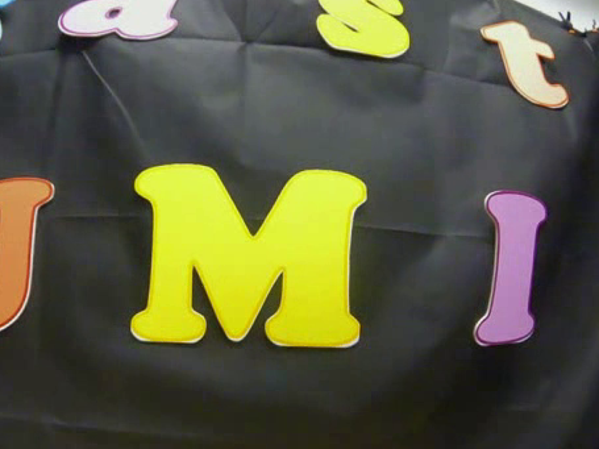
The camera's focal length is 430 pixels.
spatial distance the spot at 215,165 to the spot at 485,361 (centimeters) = 57
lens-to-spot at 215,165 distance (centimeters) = 59
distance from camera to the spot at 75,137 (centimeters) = 57
